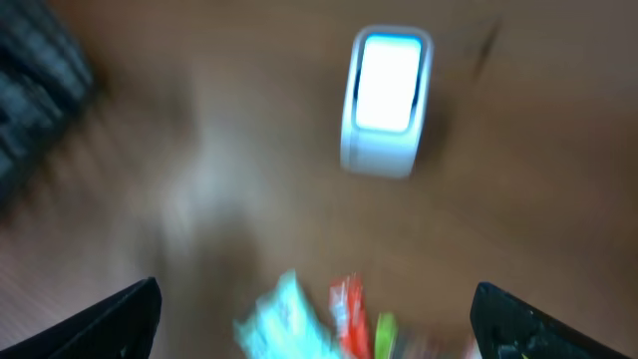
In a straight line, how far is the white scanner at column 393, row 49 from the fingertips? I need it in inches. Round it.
13 inches
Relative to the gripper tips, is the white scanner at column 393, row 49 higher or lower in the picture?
higher
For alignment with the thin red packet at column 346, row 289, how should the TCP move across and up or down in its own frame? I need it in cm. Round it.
right by 3 centimeters, down by 17 centimeters
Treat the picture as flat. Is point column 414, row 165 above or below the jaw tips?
above
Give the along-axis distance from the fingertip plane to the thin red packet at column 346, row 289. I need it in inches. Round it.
7 inches
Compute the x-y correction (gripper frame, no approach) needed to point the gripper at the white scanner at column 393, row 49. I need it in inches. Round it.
right by 3 inches, up by 2 inches
